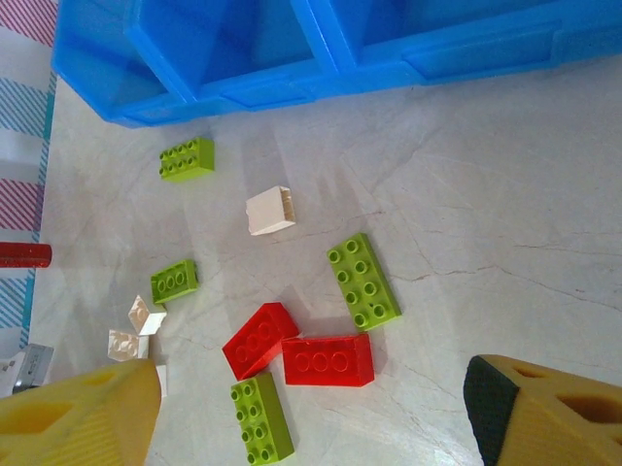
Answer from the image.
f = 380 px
Starting at the camera, which would the arm touch after the longer straight move, the lime brick at [187, 160] or the long green brick at [370, 300]?
the lime brick

Were the photo printed and hung upside down on a wall, which of the lime brick at [187, 160] or the red lego at [254, 347] would be seen nearer the ceiling?
the red lego

From the camera's view, can you rule out the long green brick at [370, 300] being to the right of the lime brick at [187, 160]?
no

Scanning this photo from bottom to top, which of the lime brick at [187, 160] or the red lego at [254, 347] do you reach last?
the lime brick

Which would be the incorrect pick if the instruction was 'take the one on the left in this view', the long green brick at [370, 300] or the red lego at [254, 347]?
the long green brick

If this photo were printed as a transparency, would the lime brick at [187, 160] appear on the left or right when viewed face-down?
right

